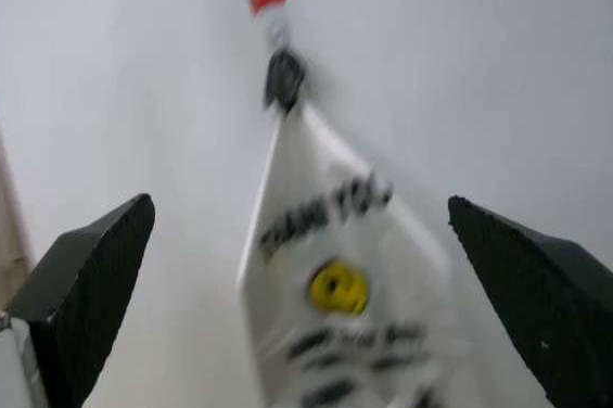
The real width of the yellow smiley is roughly 3.4 in.
